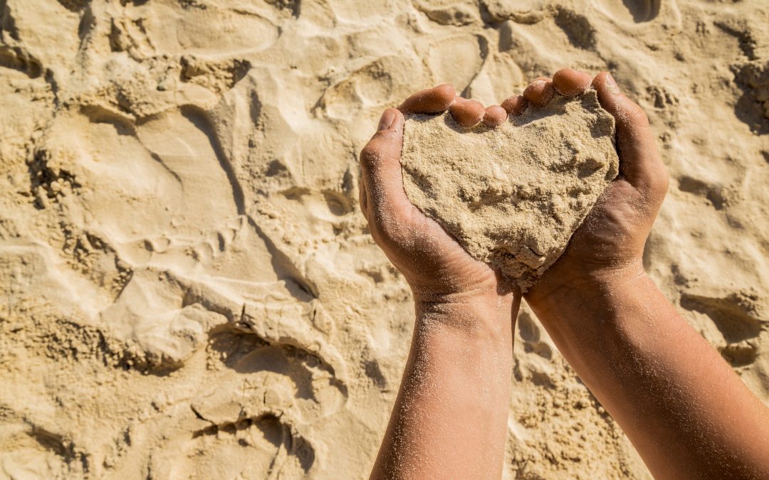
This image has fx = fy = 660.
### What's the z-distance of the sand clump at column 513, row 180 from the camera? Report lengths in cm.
40.3 centimetres.

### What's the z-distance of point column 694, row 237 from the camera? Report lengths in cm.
50.0 centimetres.

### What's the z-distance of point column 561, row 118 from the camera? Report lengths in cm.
40.9 centimetres.

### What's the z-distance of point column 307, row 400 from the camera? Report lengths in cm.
45.7 centimetres.

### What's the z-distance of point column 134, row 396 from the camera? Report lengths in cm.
45.7 centimetres.

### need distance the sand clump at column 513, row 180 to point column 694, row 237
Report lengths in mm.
188 millimetres.

